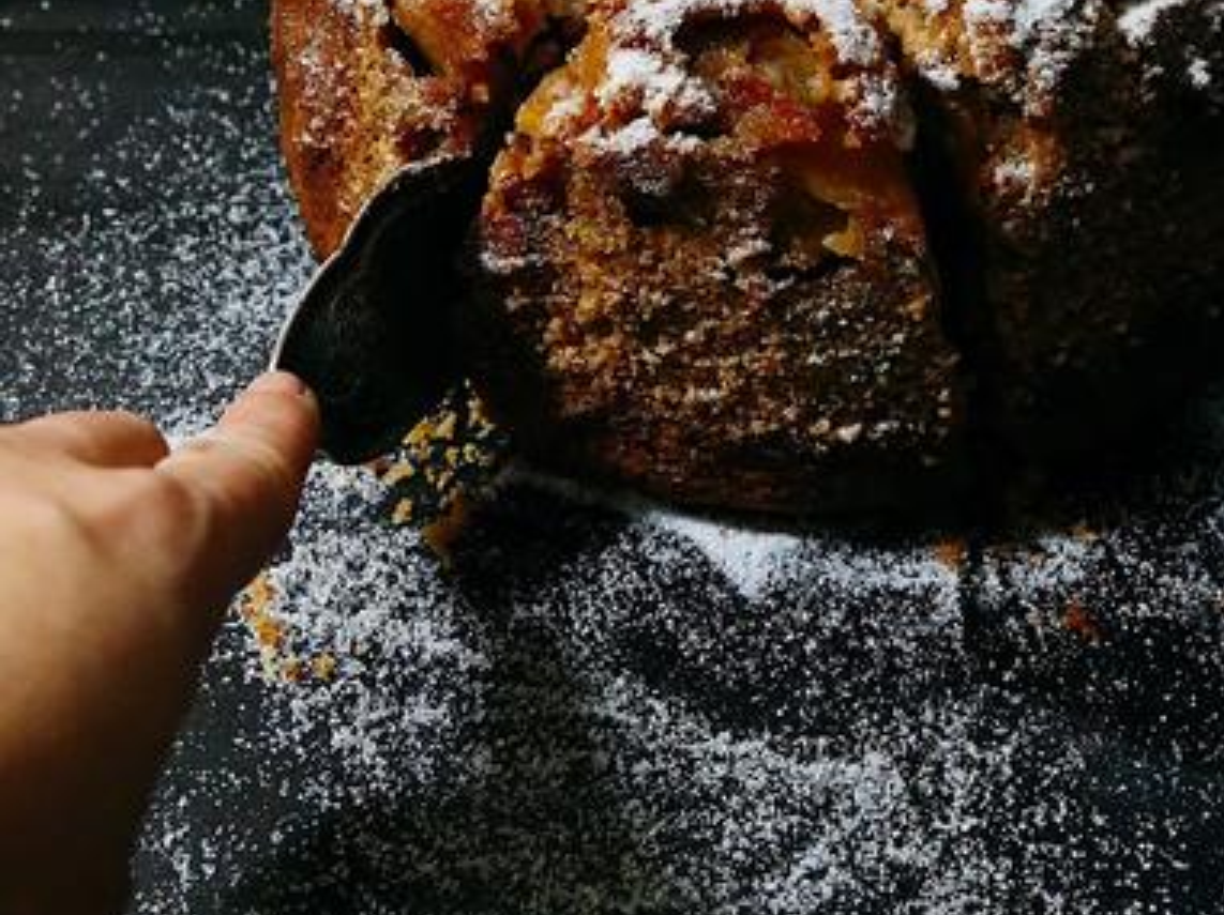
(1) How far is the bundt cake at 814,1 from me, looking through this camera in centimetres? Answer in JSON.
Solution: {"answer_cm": 75.1}
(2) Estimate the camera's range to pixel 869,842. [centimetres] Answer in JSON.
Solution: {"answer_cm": 73.1}
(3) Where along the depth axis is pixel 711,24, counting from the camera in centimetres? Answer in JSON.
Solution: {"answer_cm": 75.2}
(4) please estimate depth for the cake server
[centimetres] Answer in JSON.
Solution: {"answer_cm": 75.8}
